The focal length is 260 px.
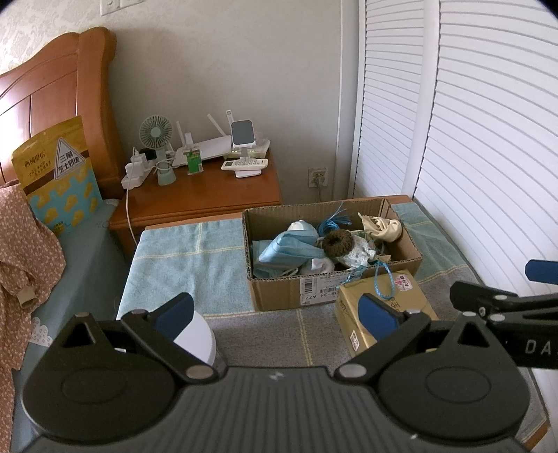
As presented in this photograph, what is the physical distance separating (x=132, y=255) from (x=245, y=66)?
716 mm

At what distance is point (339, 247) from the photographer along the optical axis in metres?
0.324

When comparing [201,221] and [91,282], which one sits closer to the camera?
[201,221]

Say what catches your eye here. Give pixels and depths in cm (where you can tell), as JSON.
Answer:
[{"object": "cream cloth", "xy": [382, 225], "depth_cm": 35.0}, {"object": "brown scrunchie", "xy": [337, 242], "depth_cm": 33.5}, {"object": "floral garment", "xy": [21, 251]}, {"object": "gold tissue pack", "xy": [353, 305]}, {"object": "wooden nightstand", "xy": [209, 195], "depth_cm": 66.1}, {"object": "cardboard box", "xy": [279, 293], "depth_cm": 29.9}]

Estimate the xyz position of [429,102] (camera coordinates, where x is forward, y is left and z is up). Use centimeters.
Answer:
(40.8, -30.9, 26.6)

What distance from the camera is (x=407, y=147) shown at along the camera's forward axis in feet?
1.913

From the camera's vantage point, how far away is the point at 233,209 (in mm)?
619

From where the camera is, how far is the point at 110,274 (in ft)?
2.004

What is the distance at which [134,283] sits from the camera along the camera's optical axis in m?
0.370

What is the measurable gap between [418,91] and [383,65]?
20.9 cm

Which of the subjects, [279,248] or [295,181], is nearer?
[279,248]

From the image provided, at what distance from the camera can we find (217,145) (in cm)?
82.5

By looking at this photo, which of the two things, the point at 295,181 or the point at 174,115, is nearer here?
the point at 174,115

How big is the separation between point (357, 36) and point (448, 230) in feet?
2.379

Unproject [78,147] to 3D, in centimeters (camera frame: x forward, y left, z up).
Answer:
(57.4, 58.5, 25.9)

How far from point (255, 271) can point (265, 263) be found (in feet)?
0.074

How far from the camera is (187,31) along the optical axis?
0.634 metres

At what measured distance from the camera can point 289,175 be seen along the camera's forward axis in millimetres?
1044
